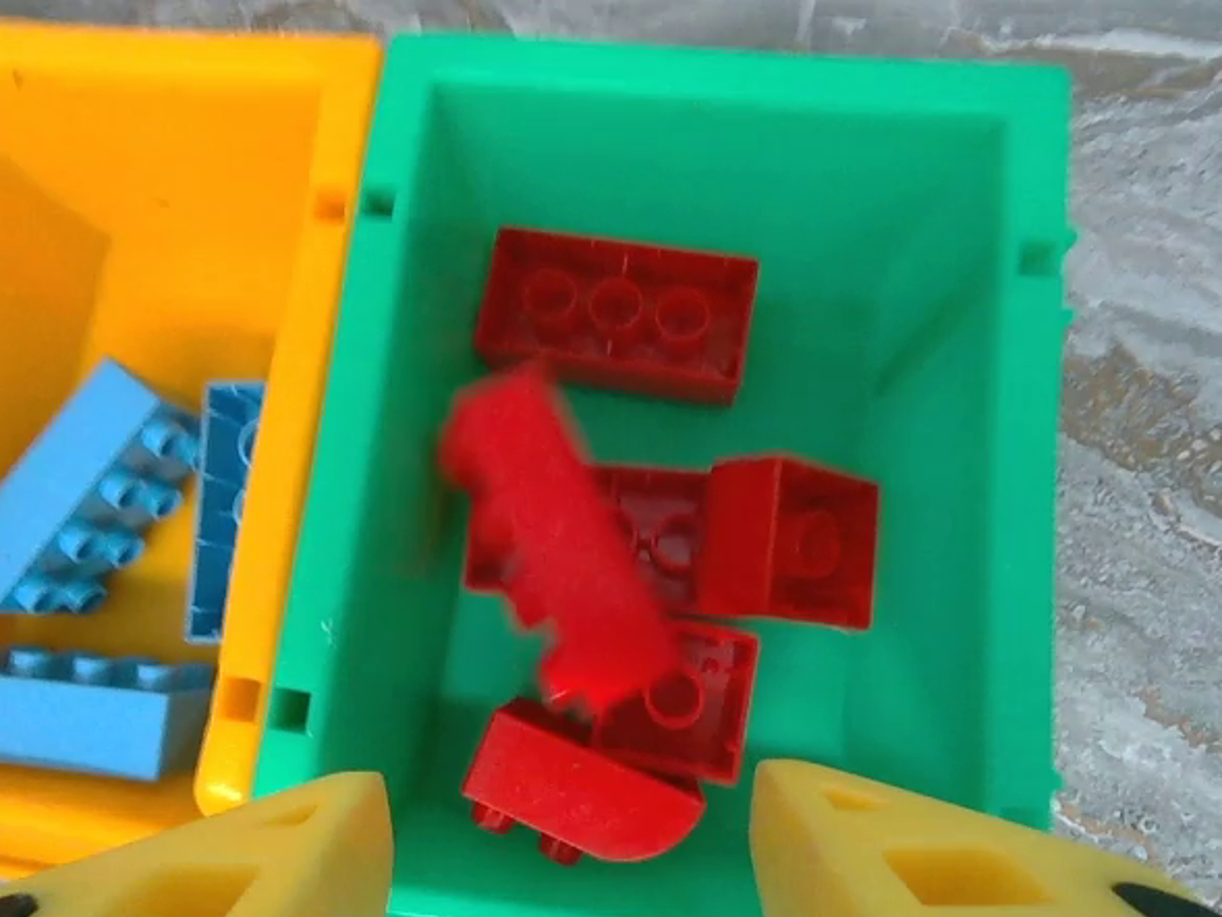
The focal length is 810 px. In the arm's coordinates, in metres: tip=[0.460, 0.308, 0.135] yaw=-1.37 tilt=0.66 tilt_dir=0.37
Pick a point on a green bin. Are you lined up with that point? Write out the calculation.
Green bin: pixel (714, 67)
Going straight down, the gripper lands at: (617, 744)
Error right in the picture ≈ 0.024 m
Error up in the picture ≈ 0.119 m
Picture right, in the arm's axes = (cos(yaw), sin(yaw)) = (cos(-1.37), sin(-1.37)) = (0.199, -0.980)
Picture up, in the arm's axes = (-sin(yaw), cos(yaw)) = (0.980, 0.199)
Move = error right × picture right + error up × picture up = 0.024 × (0.199, -0.980) + 0.119 × (0.980, 0.199) = (0.121, 0.000) m
Goal = tip + move = (0.460, 0.308) + (0.121, 0.000) = (0.581, 0.308) m
Length of the move = √(0.121² + 0.000²) = 0.121 m
Lined up (within 0.02 m)? 0.121 ≥ 0.02, so no
